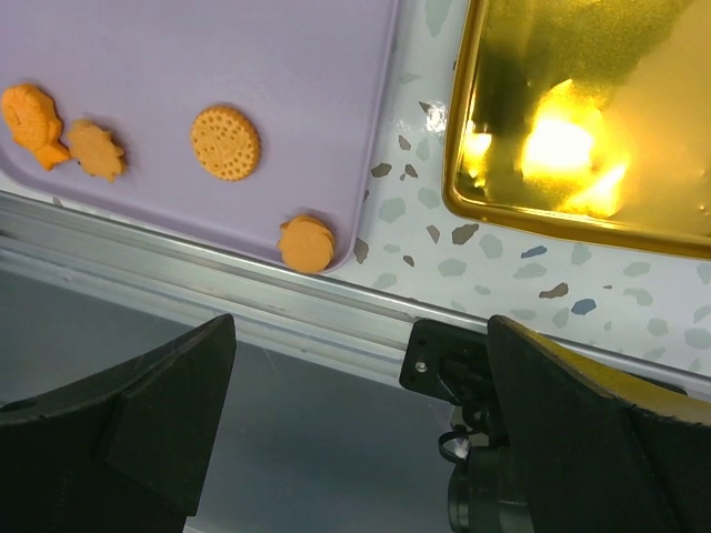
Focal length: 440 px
<question>Check the distance from my fingertips to the aluminium rail at pixel (x=167, y=267). In cm, please. Just the number.</question>
<answer>27.8</answer>
